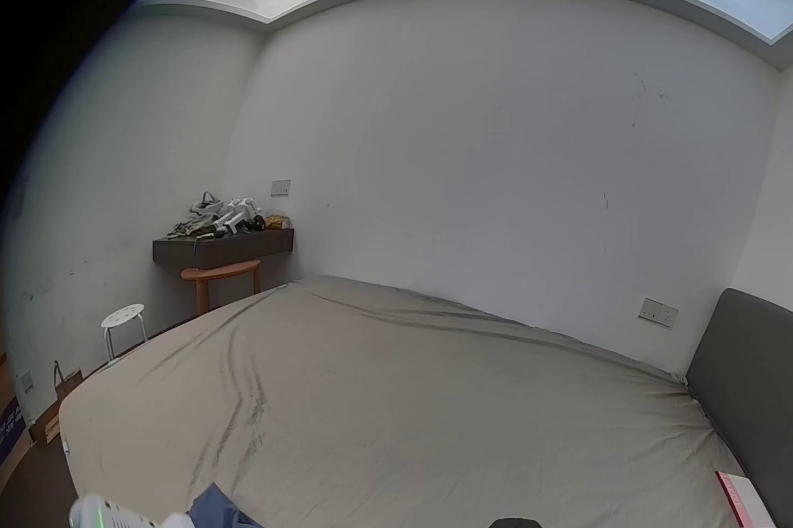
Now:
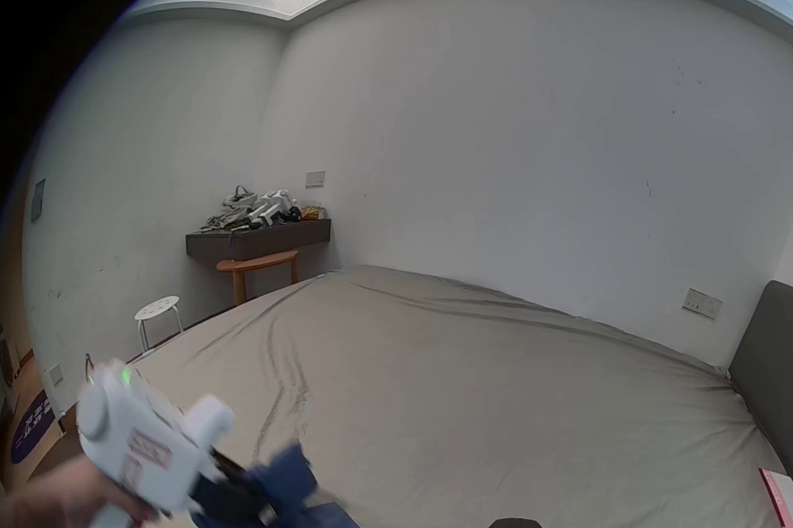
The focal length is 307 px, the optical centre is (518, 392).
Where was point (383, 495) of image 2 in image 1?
[336, 504]
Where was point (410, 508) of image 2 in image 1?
[362, 516]
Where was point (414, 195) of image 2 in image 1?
[376, 206]
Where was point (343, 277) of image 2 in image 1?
[303, 288]
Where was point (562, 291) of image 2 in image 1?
[519, 302]
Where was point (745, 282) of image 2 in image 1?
[701, 290]
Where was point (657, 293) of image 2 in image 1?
[613, 303]
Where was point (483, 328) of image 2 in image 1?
[439, 339]
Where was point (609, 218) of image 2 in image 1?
[566, 230]
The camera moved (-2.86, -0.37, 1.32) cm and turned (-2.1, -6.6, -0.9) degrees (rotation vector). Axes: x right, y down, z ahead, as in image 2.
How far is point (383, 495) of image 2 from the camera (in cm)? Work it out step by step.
In image 1: (336, 504)
Lens distortion: too large to triangulate
Estimated depth ≈ 42.5 cm
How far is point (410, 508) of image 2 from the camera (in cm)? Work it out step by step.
In image 1: (362, 516)
Lens distortion: too large to triangulate
Estimated depth ≈ 42.1 cm
